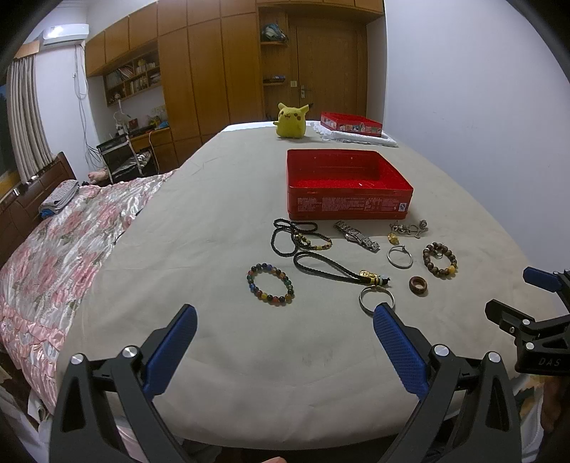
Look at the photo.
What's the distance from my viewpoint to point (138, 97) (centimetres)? About 202.7 centimetres.
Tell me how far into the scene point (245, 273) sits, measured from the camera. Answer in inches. About 12.2 inches.
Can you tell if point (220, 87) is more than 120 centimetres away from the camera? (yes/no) Yes.
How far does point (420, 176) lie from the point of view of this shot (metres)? About 0.577 metres.
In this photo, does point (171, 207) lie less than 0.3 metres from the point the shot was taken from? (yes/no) No.
